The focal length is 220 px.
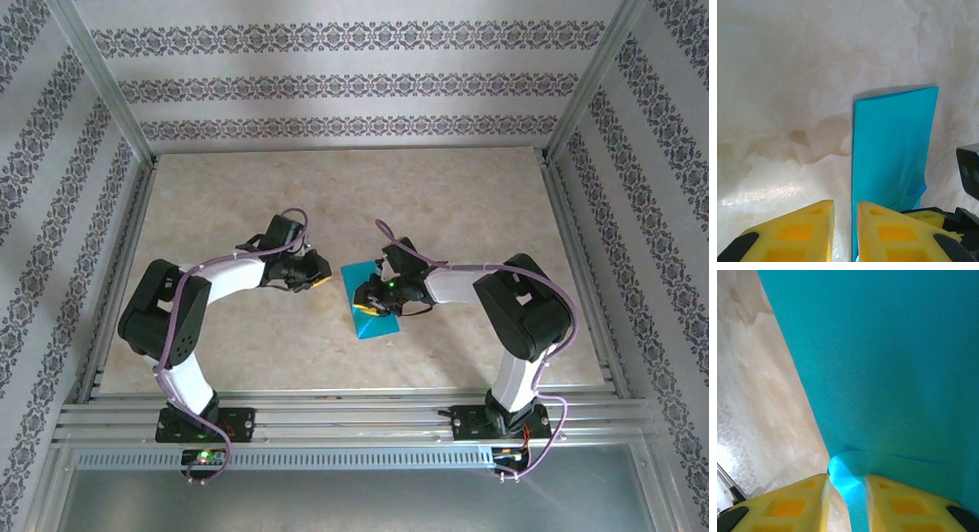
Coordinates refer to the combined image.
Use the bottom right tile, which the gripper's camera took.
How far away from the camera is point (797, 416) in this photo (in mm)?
117

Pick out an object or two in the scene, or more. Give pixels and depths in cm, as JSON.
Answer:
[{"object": "sheet", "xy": [903, 369], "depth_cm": 5.9}]

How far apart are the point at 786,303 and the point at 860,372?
0.043 meters

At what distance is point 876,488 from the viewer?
7.5 cm

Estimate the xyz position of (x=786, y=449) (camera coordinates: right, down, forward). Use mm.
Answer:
(-43, 34, 150)

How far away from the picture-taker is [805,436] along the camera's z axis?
0.395ft

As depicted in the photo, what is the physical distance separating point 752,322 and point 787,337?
33 millimetres

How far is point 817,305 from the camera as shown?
73mm

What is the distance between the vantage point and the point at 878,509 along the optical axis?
0.208ft

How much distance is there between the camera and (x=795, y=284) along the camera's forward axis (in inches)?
3.01

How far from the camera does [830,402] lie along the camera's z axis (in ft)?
0.290

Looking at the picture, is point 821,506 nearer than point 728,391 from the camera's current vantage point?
Yes

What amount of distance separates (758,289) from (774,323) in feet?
0.053

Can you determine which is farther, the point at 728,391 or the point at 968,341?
the point at 728,391

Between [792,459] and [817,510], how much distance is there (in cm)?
9.2

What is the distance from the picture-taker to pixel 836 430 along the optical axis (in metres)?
0.093

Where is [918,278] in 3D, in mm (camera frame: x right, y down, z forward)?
(16, -28, 48)

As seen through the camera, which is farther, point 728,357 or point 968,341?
point 728,357
